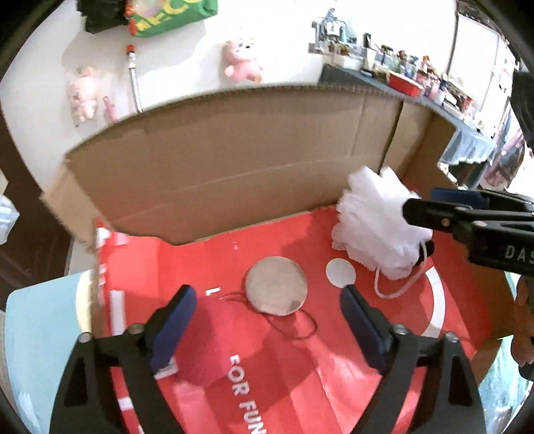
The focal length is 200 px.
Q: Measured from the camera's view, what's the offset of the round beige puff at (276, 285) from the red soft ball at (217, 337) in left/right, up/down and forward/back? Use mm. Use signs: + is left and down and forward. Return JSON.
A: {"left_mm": -51, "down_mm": -44, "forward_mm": 18}
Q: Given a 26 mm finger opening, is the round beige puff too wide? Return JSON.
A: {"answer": true}
